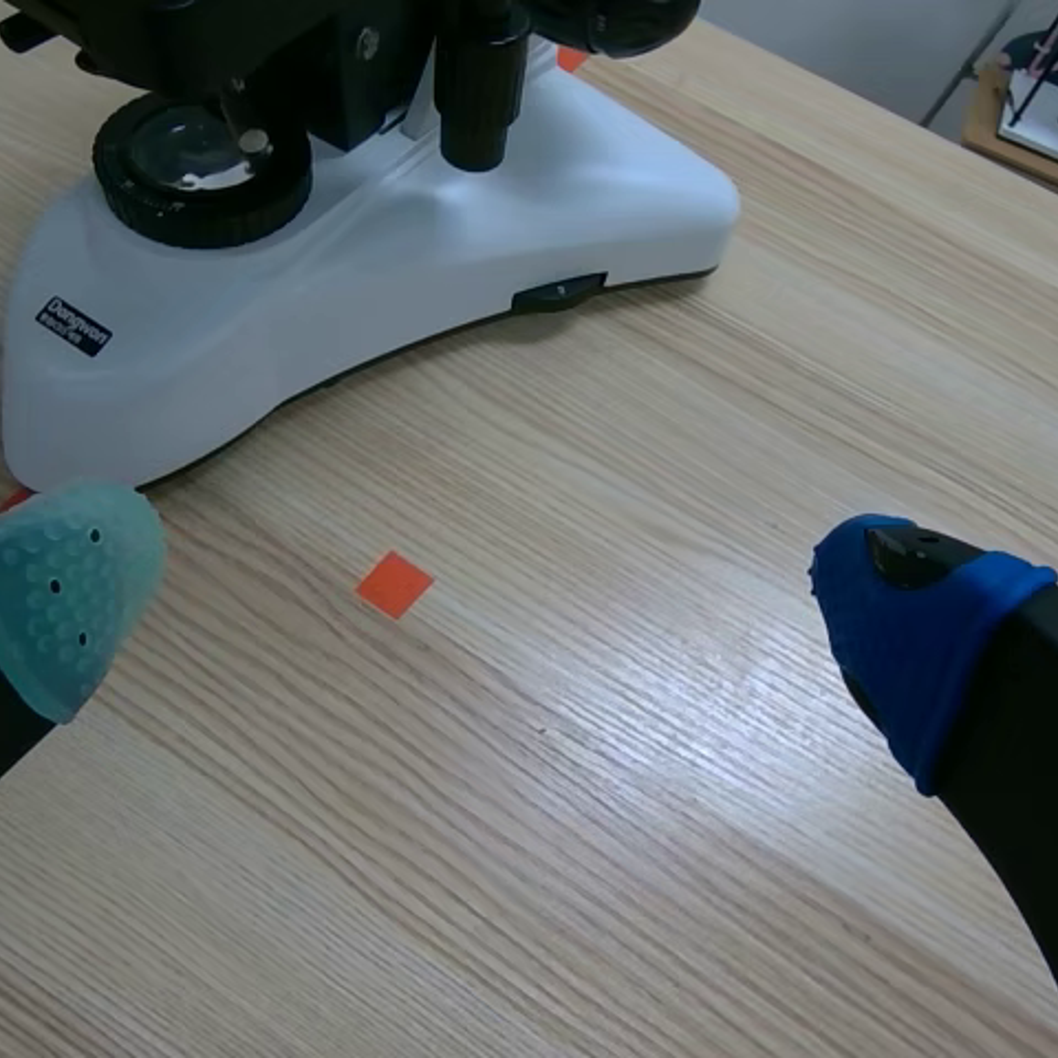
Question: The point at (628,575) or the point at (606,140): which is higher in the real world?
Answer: The point at (606,140)

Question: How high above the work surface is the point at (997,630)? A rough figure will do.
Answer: Around 20 centimetres

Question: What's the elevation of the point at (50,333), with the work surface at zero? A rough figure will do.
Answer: Around 5 centimetres

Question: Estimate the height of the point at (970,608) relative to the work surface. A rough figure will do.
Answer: Around 20 centimetres

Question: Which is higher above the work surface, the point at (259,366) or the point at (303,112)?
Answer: The point at (303,112)

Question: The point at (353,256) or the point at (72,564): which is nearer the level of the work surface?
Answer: The point at (353,256)

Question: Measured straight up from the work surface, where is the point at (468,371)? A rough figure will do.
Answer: Around 0 centimetres

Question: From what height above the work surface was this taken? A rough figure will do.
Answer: Around 28 centimetres

